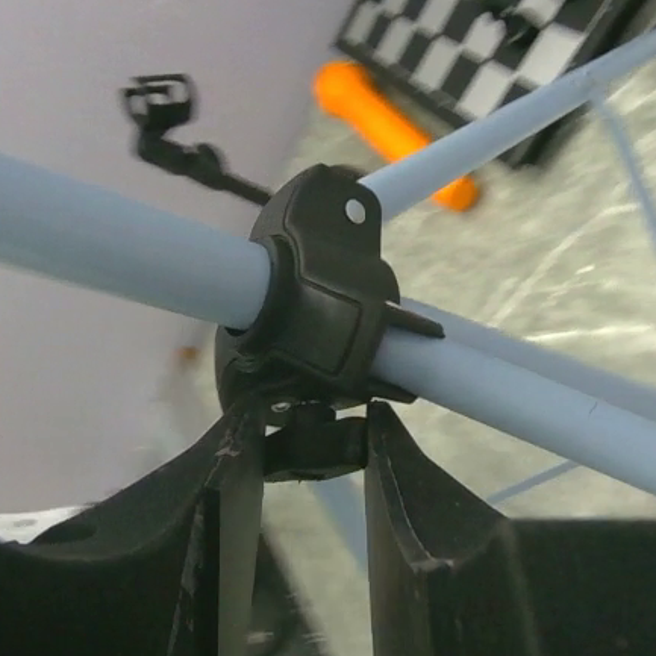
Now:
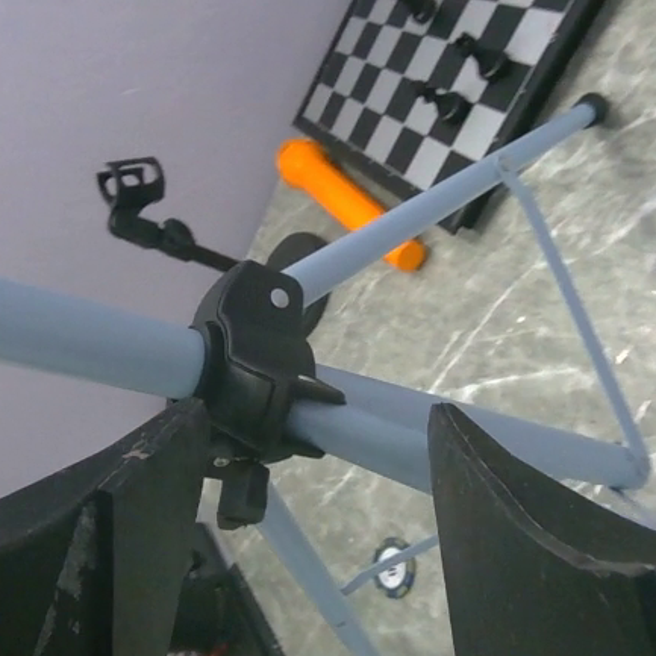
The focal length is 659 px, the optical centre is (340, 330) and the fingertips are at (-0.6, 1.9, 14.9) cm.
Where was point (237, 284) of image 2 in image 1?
[305, 192]
